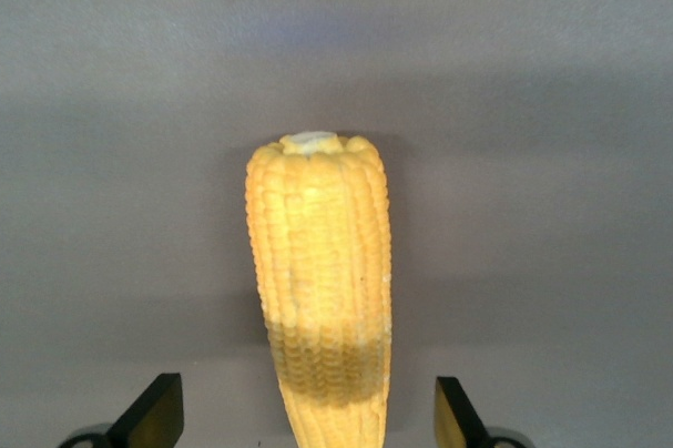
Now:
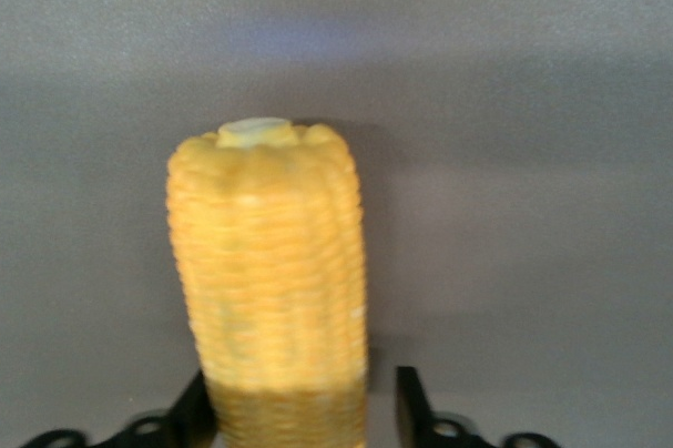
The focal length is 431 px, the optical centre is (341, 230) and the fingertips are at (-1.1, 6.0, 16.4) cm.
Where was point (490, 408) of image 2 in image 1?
[491, 361]
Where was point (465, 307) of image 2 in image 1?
[469, 277]
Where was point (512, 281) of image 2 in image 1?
[506, 255]
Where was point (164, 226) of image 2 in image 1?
[236, 215]
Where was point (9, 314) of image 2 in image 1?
[101, 292]
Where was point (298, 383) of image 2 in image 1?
[343, 329]
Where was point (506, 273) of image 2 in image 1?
[500, 248]
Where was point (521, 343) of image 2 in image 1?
[515, 305]
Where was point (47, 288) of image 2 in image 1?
[133, 270]
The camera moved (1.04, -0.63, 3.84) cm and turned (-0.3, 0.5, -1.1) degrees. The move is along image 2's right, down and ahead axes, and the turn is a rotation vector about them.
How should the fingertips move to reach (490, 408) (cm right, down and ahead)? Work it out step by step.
Match in image 1: (491, 361)
Lens distortion: small
With the camera's turn undone = (491, 361) rotated by (0.3, -0.5, 1.1) degrees = (484, 361)
Shift in y = 361 − 408 = -47 px
Pixels from centre = 361 − 230 = 131 px
Depth = (focal length × move down − pixels from centre × move ahead) / shift = (431 × (-0.63) − 131 × 3.84) / (-47) = (-271.53 − 503.04) / (-47) = -774.57 / (-47) = 16.5 cm
Right of the camera = (x − centre x) × depth / focal length = (490 − 341) × 16.5 / 431 = 5.7 cm
Down from the camera = (y − centre y) × depth / focal length = (408 − 230) × 16.5 / 431 = 6.8 cm
Offset = (right, down, depth) − fingertips = (5.7, 6.8, 16.5) − (-1.1, 6.0, 16.4) = (6.8, 0.8, 0.1) cm
Would closing now pinch that exact spot? no
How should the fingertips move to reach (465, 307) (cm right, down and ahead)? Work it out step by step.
Match in image 1: (469, 277)
Lens distortion: small
With the camera's turn undone = (469, 277) rotated by (0.3, -0.5, 1.1) degrees = (464, 277)
Shift in y = 277 − 307 = -30 px
Pixels from centre = 277 − 230 = 47 px
Depth = (focal length × move down − pixels from centre × move ahead) / shift = (431 × (-0.63) − 47 × 3.84) / (-30) = (-271.53 − 180.48) / (-30) = -452.01 / (-30) = 15.1 cm
Right of the camera = (x − centre x) × depth / focal length = (465 − 341) × 15.1 / 431 = 4.3 cm
Down from the camera = (y − centre y) × depth / focal length = (307 − 230) × 15.1 / 431 = 2.7 cm
Offset = (right, down, depth) − fingertips = (4.3, 2.7, 15.1) − (-1.1, 6.0, 16.4) = (5.4, -3.3, -1.3) cm
Would closing now pinch that exact spot? no
